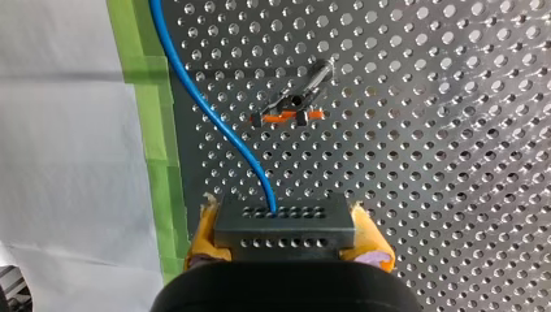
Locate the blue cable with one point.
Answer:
[215,122]

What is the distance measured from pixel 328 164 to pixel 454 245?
0.144 m

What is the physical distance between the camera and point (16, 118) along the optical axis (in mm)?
462

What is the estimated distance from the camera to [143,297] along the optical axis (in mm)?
515

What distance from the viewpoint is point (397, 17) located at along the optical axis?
1.037 feet

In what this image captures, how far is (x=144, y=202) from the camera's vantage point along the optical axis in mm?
455

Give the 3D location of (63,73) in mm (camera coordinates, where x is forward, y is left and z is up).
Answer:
(418, 228, 99)

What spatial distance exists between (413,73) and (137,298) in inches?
17.16

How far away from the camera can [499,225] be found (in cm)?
36.2

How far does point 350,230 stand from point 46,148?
1.518 feet

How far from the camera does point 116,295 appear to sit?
1.747 ft

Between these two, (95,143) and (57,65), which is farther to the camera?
(95,143)

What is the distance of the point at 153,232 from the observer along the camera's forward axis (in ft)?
1.535

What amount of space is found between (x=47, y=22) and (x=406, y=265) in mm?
441

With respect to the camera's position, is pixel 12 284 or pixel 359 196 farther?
pixel 12 284

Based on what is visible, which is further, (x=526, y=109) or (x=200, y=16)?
(x=200, y=16)

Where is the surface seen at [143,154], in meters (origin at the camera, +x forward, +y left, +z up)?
(0.429, 0.146, 0.014)

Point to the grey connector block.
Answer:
(286,225)

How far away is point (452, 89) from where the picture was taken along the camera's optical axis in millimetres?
327
